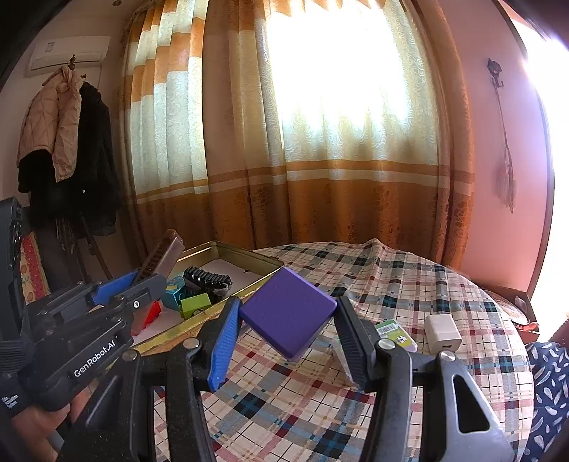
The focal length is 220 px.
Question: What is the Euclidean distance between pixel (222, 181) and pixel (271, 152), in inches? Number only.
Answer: 8.5

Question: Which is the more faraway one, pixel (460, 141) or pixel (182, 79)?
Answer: pixel (182, 79)

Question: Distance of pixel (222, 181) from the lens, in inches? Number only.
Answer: 30.6

